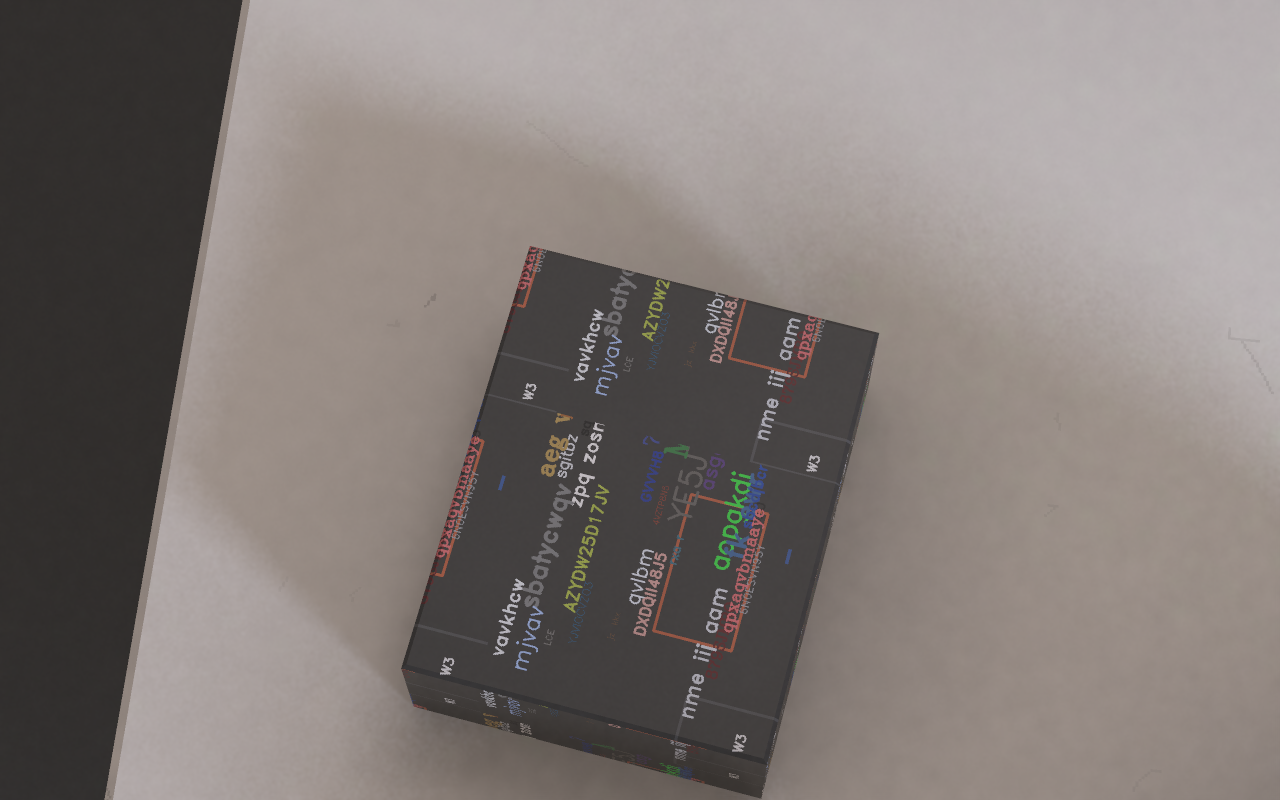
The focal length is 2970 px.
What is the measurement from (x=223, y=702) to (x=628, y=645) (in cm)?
8.2

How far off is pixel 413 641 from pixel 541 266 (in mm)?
75

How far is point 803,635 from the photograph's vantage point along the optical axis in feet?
1.82

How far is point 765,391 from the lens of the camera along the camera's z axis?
54.1 centimetres

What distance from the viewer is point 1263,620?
1.830 ft

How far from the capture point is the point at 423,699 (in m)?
0.54

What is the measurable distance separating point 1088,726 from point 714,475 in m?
0.09

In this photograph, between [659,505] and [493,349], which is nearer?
[659,505]

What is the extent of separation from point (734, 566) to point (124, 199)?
113.5cm

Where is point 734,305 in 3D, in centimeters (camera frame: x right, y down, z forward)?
(1.7, -1.7, 54.7)

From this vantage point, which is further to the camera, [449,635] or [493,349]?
[493,349]

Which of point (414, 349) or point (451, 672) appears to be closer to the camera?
point (451, 672)

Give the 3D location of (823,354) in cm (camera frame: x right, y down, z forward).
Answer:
(3.4, -0.8, 54.3)

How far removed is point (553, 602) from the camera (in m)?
0.53

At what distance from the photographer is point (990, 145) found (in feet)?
1.94

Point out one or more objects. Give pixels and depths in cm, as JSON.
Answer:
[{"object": "box", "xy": [641, 521], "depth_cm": 53.3}]

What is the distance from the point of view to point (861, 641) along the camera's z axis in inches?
21.92

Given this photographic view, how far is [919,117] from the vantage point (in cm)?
59.2
